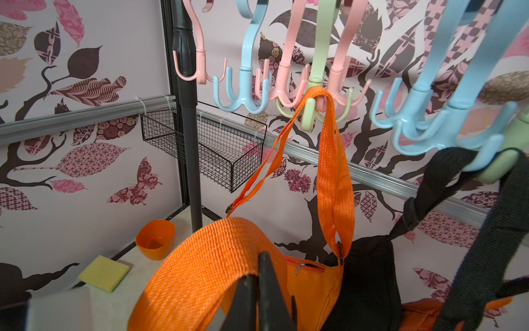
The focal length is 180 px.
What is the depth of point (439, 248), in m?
0.45
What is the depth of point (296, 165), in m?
0.56
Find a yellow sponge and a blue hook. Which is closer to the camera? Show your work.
Yellow sponge: pixel (105, 271), depth ≈ 56.1 cm
Blue hook: pixel (261, 106), depth ≈ 21.5 cm
Compare the depths: 21.5 < 56.1
Closer to the camera: blue hook
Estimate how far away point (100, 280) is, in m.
0.54
